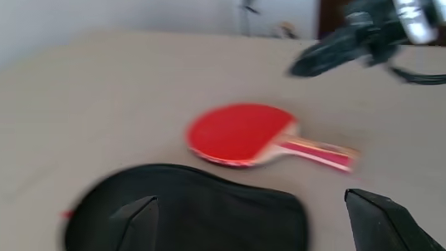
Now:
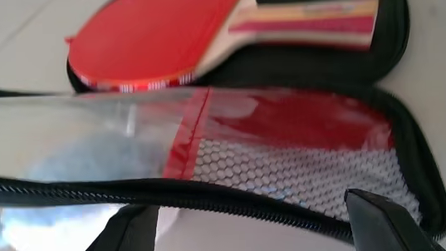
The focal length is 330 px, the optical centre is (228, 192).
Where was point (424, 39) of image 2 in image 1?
[325, 247]
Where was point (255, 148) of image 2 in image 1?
out of view
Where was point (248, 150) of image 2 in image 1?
out of view
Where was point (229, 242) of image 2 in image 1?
out of view
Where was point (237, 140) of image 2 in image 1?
out of view
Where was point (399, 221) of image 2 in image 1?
on the gripper
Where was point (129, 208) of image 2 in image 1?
on the gripper
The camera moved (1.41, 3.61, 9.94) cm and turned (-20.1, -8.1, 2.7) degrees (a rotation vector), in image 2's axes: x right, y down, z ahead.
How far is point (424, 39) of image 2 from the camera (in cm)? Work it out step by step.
Match in image 1: (325, 247)
Lens distortion: small
Without the rotation = (325, 247) rotated by (20.1, 8.1, -2.7) degrees = (379, 124)
Shift in y = 124 - 39 = 85 px
Pixels from centre = 124 - 192 = -68 px
Depth = (focal length · move down - pixels from centre · move ahead) / shift = (330 · 3.61 - (-68) · 9.94) / 85 = (1191.3 - (-675.92)) / 85 = 1867.22 / 85 = 22.0 cm
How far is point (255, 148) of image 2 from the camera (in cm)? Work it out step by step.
Match in image 1: out of view, so can't triangulate
Depth by eye ≈ 15.9 cm
